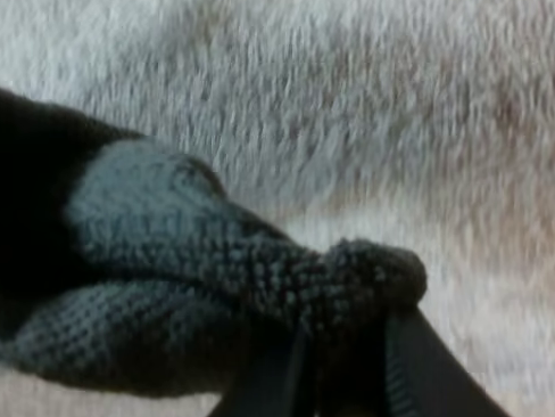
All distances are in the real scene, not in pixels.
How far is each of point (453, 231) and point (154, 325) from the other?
0.312ft

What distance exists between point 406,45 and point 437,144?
28mm

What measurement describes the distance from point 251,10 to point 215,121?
0.111ft

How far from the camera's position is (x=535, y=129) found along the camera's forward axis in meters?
0.17

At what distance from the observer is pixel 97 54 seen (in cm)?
22.5

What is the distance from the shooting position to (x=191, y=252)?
12.2cm

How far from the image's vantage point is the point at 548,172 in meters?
0.17

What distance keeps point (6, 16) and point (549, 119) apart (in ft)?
0.59

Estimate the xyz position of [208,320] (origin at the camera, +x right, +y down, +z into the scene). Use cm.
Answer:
(-1.2, 1.9, 11.8)

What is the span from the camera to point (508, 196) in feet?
0.58

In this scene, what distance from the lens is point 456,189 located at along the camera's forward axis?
0.18 meters

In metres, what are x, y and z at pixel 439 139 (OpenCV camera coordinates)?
(0.043, -0.018, 0.182)

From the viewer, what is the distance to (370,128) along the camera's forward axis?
0.19m

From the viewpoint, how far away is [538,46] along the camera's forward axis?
169 mm

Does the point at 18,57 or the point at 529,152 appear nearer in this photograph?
the point at 529,152

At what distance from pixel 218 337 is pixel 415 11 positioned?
108mm

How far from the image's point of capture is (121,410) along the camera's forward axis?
9.50 inches

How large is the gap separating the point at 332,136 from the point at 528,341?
0.08 metres

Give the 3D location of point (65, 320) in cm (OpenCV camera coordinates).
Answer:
(-3.6, 1.9, 12.1)
